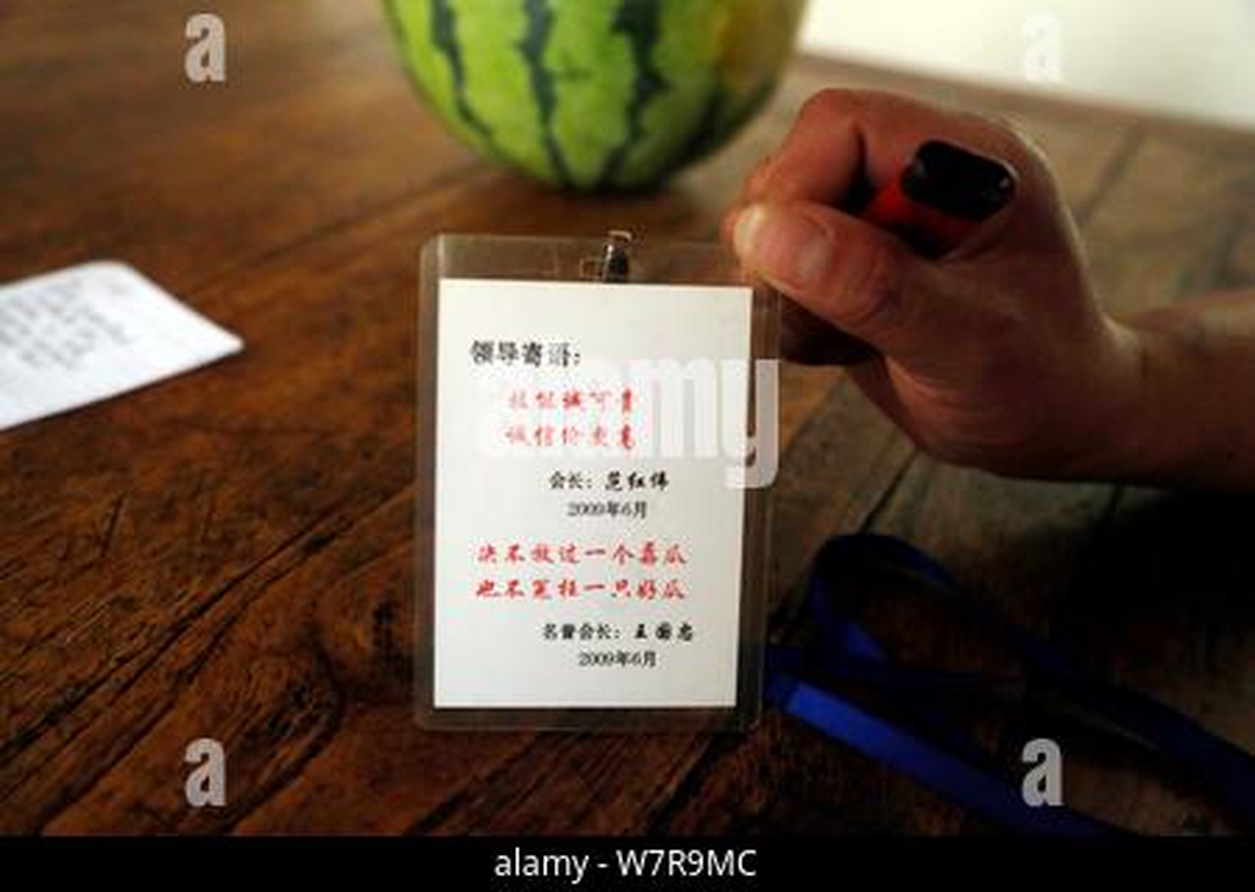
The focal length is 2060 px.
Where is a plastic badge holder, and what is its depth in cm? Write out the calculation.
Location: (757, 500)
Opposite edges: (573, 243), (606, 728)
Size in pixels = sqrt((606 - 573)^2 + (728 - 243)^2) = 486 px
Real size: about 11.2 cm
Distance = focal length * real size / size in pixels = 2060 * 11.2 / 486 = 47.5 cm
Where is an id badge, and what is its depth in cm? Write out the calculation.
Location: (589, 486)
Opposite edges: (589, 241), (589, 726)
Size in pixels = 726 - 241 = 485 px
Real size: about 11.4 cm
Distance = focal length * real size / size in pixels = 2060 * 11.4 / 485 = 48.4 cm
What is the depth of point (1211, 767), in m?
0.497
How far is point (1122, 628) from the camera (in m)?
0.552
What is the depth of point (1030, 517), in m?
0.602
